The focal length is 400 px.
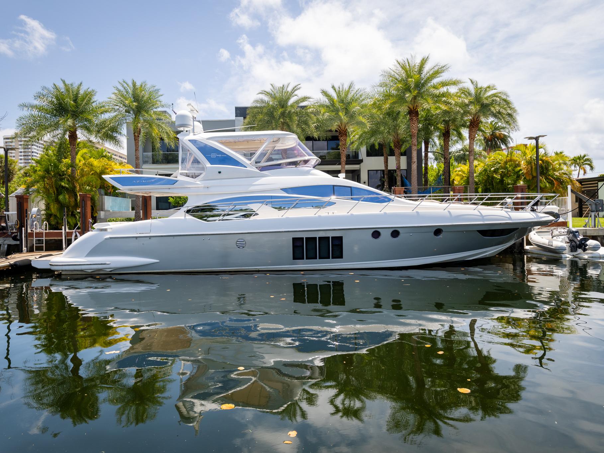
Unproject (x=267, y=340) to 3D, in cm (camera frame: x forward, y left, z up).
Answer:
(539, 47, -154)

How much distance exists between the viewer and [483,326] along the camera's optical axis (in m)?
5.94

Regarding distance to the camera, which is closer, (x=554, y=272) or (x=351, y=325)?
(x=351, y=325)

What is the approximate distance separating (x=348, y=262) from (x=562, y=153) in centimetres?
2152

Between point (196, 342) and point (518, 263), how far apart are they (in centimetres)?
1117

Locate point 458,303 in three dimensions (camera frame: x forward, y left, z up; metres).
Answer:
(7.41, -2.86, -1.41)

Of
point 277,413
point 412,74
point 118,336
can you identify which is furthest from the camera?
point 412,74

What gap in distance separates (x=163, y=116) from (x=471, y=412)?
25653 mm

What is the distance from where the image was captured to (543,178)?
77.2ft

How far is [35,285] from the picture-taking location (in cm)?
1062

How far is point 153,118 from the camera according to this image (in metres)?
24.4

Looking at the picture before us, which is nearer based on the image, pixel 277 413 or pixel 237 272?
pixel 277 413

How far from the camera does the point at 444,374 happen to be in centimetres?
417

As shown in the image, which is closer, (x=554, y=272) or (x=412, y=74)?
(x=554, y=272)

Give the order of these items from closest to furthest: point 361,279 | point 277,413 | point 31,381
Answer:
point 277,413 < point 31,381 < point 361,279

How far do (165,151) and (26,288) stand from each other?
24759 mm

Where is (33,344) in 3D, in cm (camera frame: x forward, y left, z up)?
(545, 378, -166)

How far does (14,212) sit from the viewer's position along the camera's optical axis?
18678 mm

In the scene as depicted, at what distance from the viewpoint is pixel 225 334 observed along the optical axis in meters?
5.64

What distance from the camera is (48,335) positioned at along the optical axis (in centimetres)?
589

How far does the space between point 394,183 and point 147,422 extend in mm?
32949

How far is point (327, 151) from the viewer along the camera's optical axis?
109ft

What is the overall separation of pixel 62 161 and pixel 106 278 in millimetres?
16426
